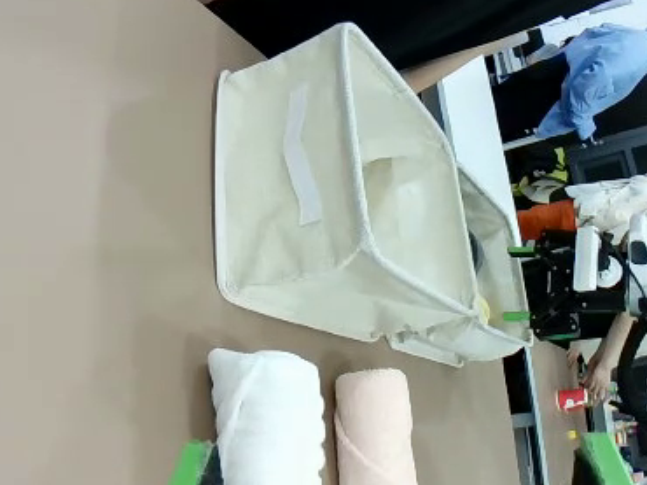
Q: Point <130, 365> or point <277, 118>: which one is nearer the camera?
A: Point <130, 365>
Q: Point <490, 163> is how far from point <98, 443> (cm)? No need to be exact.
A: 141 centimetres
Q: Find the distance between point <460, 230> and the camera. Report lengths in cm. No need to be exact.
A: 70 centimetres
Q: Report the depth value at point <490, 163>. Report lengths in cm. No need to be exact.
A: 160 centimetres
Q: What distance is there between point <277, 118> and point <79, 265> (cm)? No need to be exact.
A: 22 centimetres
